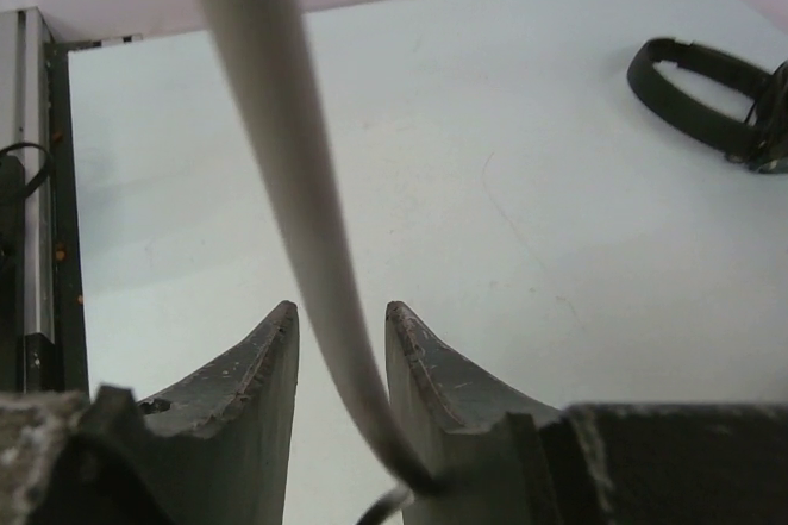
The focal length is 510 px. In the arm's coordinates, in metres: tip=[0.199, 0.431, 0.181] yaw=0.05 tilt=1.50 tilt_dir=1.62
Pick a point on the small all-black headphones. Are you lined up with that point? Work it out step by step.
Small all-black headphones: at (785, 141)
Where the gripper would land if lowered vertically: (336, 458)
Gap right in the image ~ 0.319 m
Gap up in the image ~ 0.202 m
Image right, in the arm's axes = (cos(yaw), sin(yaw)) = (cos(0.05), sin(0.05)) = (0.999, 0.050)
Image up, in the arm's axes = (-sin(yaw), cos(yaw)) = (-0.050, 0.999)
Move = gap right * image right + gap up * image up = 0.319 * (0.999, 0.050) + 0.202 * (-0.050, 0.999) = (0.309, 0.218) m
Target = tip + move = (0.199, 0.431) + (0.309, 0.218) = (0.508, 0.649) m
Length of the move = sqrt(0.309**2 + 0.218**2) = 0.378 m
Lined up (within 0.02 m)? 0.378 >= 0.02, so no
